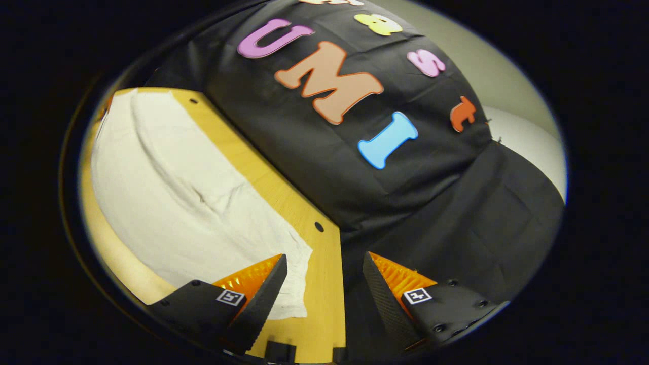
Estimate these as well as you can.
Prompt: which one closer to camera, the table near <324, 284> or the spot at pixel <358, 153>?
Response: the table near <324, 284>

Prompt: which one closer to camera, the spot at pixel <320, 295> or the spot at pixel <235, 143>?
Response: the spot at pixel <320, 295>

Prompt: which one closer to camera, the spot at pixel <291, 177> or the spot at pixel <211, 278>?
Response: the spot at pixel <211, 278>

